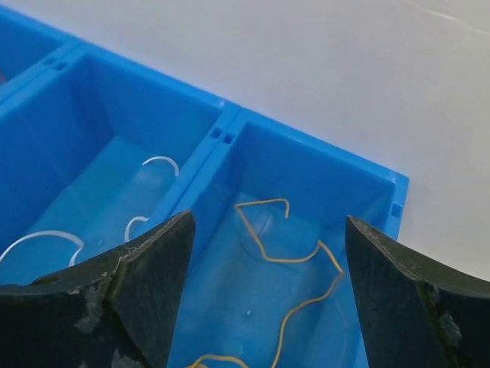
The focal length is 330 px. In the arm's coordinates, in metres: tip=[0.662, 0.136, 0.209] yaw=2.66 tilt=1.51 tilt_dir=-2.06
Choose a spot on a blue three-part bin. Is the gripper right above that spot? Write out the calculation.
Blue three-part bin: pixel (95, 147)
Where the gripper would land: (232, 321)
Gap right in the image ≈ -0.158 m
Gap up in the image ≈ 0.157 m
Image right, in the arm's axes = (cos(yaw), sin(yaw)) = (cos(2.66), sin(2.66)) = (-0.886, 0.463)
Image up, in the arm's axes = (-sin(yaw), cos(yaw)) = (-0.463, -0.886)
Move = gap right × image right + gap up × image up = -0.158 × (-0.886, 0.463) + 0.157 × (-0.463, -0.886) = (0.067, -0.212) m
Goal = tip + move = (0.662, 0.136) + (0.067, -0.212) = (0.729, -0.076) m
Length of the move = √(0.067² + (-0.212)²) = 0.222 m
Lined up (within 0.02 m)? 0.222 ≥ 0.02, so no
